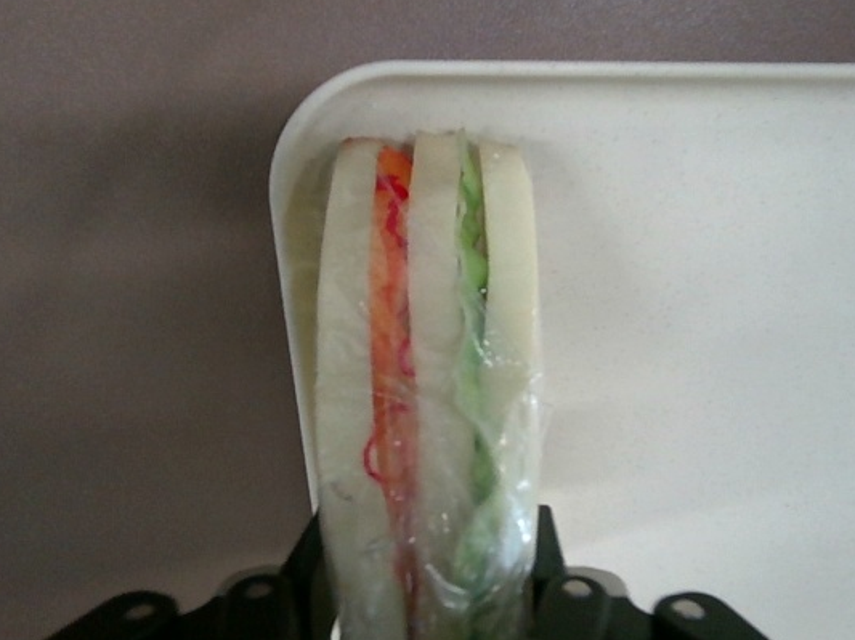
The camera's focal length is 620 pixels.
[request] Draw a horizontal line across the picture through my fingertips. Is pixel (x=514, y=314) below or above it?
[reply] above
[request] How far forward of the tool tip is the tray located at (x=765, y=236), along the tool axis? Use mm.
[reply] approx. 27 millimeters
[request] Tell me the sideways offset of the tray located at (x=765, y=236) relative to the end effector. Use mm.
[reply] right by 93 millimeters
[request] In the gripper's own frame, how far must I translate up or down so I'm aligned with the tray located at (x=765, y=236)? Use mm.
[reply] up by 77 millimeters
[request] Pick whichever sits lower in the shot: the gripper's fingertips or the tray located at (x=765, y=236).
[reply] the gripper's fingertips
